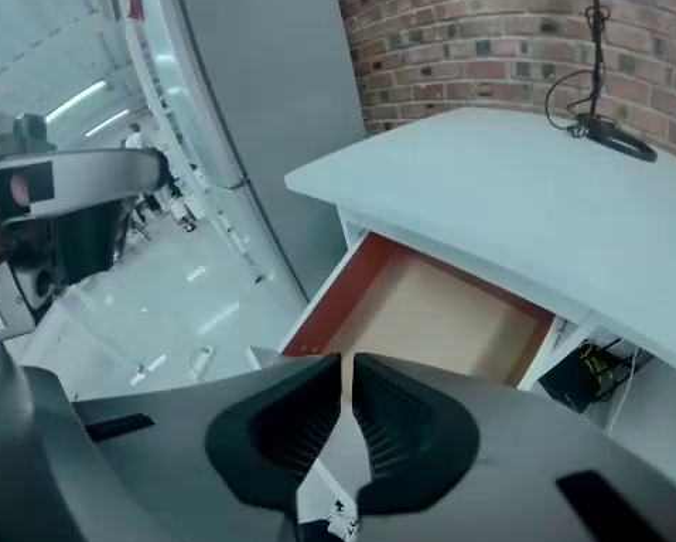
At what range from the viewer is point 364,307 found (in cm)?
38.7

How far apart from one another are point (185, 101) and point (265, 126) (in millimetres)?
219

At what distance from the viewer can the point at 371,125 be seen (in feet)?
2.398

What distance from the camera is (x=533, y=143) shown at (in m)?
0.202

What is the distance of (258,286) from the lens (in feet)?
3.711

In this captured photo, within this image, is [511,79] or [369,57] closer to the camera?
[511,79]

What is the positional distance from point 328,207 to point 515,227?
661 millimetres

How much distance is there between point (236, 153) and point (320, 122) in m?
0.279

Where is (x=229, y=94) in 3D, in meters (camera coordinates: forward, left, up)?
(0.384, 0.267, 0.411)

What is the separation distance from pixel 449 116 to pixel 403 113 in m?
0.319

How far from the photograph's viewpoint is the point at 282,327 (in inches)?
36.28

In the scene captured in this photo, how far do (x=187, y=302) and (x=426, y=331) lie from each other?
1339 mm

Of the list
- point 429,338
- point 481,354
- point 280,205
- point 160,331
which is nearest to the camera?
point 481,354

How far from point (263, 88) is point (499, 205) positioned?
23.56 inches

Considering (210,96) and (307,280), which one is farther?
(307,280)

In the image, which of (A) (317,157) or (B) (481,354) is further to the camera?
(A) (317,157)

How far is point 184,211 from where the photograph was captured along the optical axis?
196.1cm

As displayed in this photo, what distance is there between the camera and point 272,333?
909 millimetres

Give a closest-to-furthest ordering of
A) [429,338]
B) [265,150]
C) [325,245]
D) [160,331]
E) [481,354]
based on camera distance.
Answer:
[481,354] → [429,338] → [265,150] → [325,245] → [160,331]

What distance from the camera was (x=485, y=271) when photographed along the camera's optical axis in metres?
0.185

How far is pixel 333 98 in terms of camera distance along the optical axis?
557 mm

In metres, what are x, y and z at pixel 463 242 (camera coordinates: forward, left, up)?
(0.131, -0.085, 0.018)

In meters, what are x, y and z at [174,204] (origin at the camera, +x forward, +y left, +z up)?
(1.913, 1.740, 0.658)
